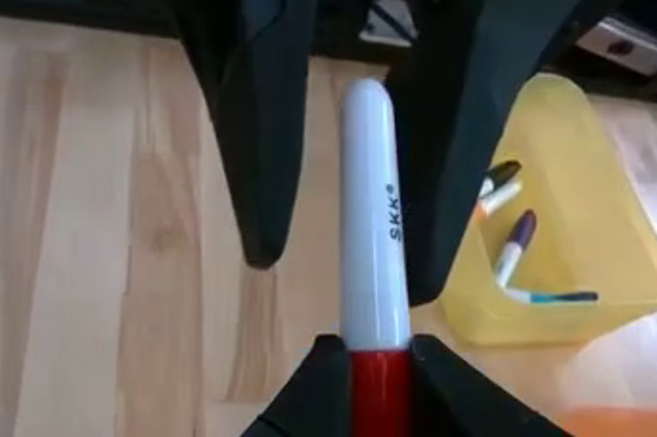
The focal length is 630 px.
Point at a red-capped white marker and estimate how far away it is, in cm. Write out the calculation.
Position in the image: (374, 296)
Edge pixels: (343, 339), (409, 337)
Span in pixels = sqrt((409 - 343)**2 + (339 - 337)**2) = 66 px
Real span ~ 1.1 cm
Depth = focal length * real span / span in pixels = 630 * 1.1 / 66 = 10.5 cm
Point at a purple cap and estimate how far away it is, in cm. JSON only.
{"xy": [527, 223], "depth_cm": 43.2}
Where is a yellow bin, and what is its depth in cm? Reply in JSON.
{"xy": [594, 252], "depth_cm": 42.4}
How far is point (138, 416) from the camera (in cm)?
30.4
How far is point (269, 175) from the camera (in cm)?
10.2
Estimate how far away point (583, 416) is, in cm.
29.6
